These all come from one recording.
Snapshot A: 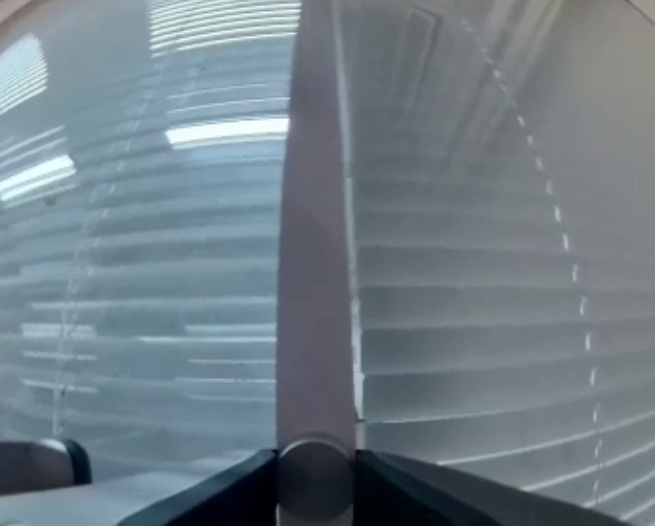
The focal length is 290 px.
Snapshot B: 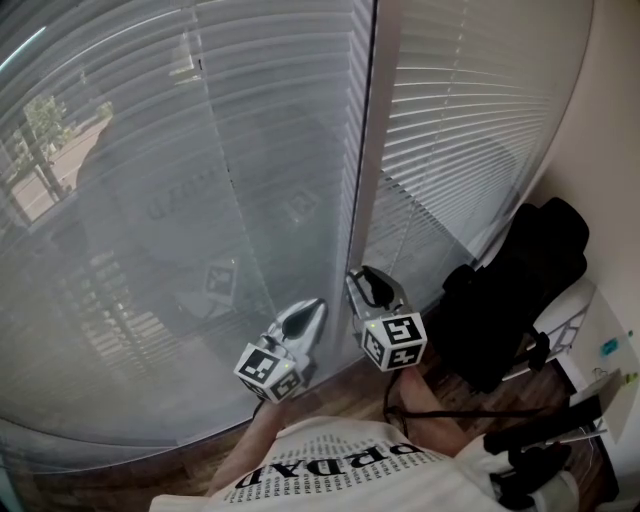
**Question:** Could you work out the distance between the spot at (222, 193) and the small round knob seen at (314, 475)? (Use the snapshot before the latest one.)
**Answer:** 16.8 centimeters.

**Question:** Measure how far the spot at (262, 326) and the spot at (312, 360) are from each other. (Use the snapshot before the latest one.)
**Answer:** 5.3 centimeters.

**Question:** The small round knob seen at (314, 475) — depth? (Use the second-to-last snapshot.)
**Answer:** 8.7 centimeters.

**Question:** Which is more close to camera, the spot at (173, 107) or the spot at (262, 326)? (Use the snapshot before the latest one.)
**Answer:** The spot at (262, 326).

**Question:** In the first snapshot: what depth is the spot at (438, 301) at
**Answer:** 15.8 centimeters.

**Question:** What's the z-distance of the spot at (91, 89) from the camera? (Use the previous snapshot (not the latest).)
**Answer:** 24.6 centimeters.

